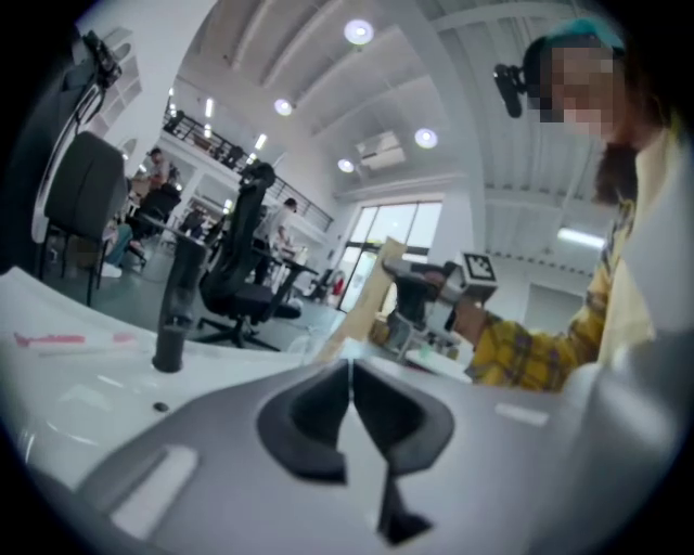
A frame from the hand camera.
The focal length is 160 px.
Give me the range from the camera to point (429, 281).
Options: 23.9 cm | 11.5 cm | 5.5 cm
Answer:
23.9 cm
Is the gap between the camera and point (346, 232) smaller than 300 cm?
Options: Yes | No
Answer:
No
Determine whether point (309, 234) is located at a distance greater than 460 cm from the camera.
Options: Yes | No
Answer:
Yes
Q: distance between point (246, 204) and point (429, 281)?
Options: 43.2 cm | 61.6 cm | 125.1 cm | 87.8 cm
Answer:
87.8 cm
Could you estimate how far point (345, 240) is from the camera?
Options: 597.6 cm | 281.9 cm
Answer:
597.6 cm
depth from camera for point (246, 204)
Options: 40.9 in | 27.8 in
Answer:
27.8 in
